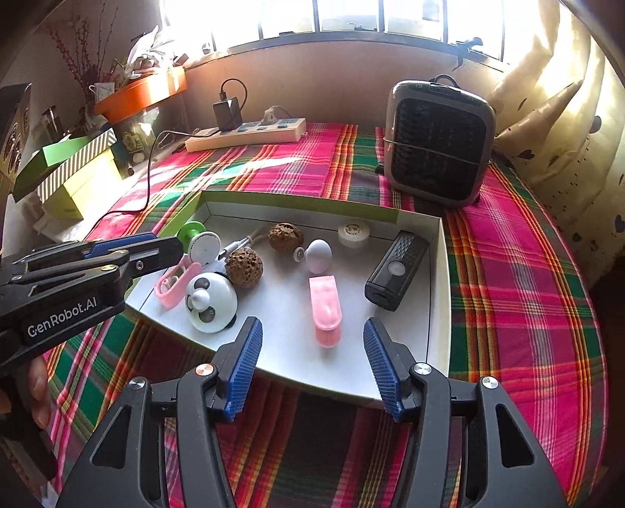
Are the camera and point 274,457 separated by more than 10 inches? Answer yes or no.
No.
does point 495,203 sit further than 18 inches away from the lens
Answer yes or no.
No.
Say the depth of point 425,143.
About 7.9 inches.
